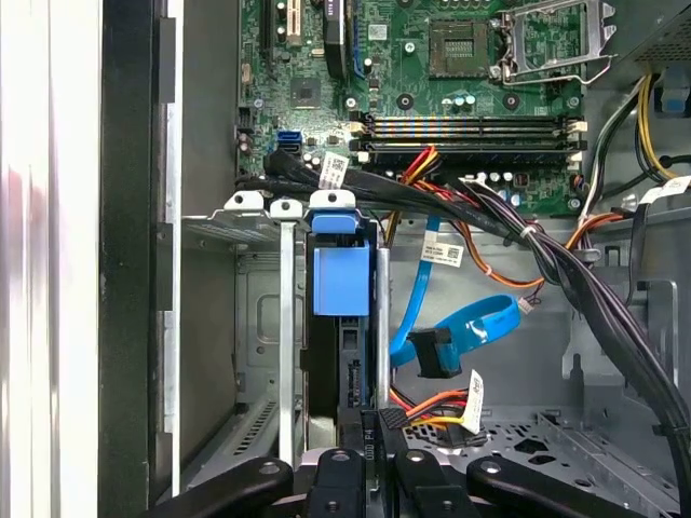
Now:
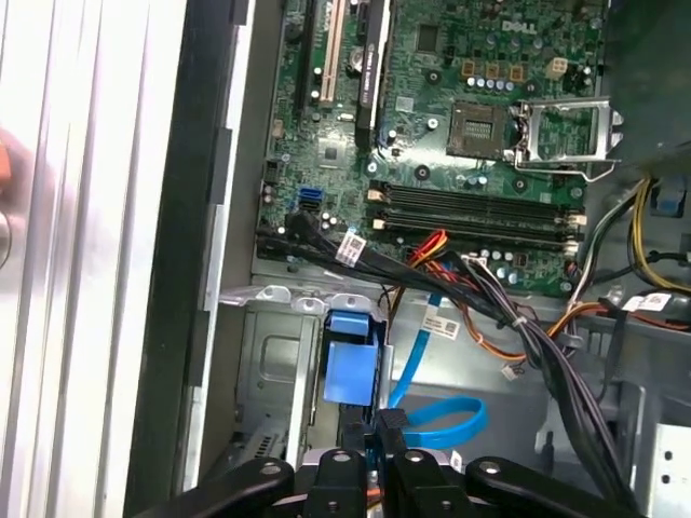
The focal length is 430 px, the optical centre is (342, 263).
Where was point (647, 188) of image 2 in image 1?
[649, 84]
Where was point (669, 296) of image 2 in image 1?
[690, 177]
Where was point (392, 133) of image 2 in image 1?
[368, 61]
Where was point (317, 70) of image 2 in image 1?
[281, 5]
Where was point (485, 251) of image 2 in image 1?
[482, 174]
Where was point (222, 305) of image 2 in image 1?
[188, 221]
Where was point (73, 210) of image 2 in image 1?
[44, 191]
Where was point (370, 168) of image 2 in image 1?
[349, 104]
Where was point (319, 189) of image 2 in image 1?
[297, 130]
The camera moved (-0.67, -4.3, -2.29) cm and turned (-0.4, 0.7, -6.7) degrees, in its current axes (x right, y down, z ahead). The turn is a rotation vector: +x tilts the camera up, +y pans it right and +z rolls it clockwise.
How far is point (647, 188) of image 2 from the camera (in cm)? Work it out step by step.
In image 1: (649, 84)
Lens distortion: small
Without the rotation = (649, 84) rotated by (0.4, -0.7, 6.7) degrees = (661, 119)
Shift in y = 119 - 188 = -69 px
Pixels from centre = 119 - 263 = -144 px
Depth = (focal length * move down - pixels from centre * move ahead) / shift = (430 * (-4.3) - (-144) * (-2.29)) / (-69) = (-1849 - 329.76) / (-69) = -2178.76 / (-69) = 31.6 cm
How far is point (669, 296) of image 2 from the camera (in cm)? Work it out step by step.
In image 1: (690, 177)
Lens distortion: small
Without the rotation = (690, 177) rotated by (0.4, -0.7, 6.7) degrees = (689, 215)
Shift in y = 215 - 296 = -81 px
Pixels from centre = 215 - 263 = -48 px
Depth = (focal length * move down - pixels from centre * move ahead) / shift = (430 * (-4.3) - (-48) * (-2.29)) / (-81) = (-1849 - 109.92) / (-81) = -1958.92 / (-81) = 24.2 cm
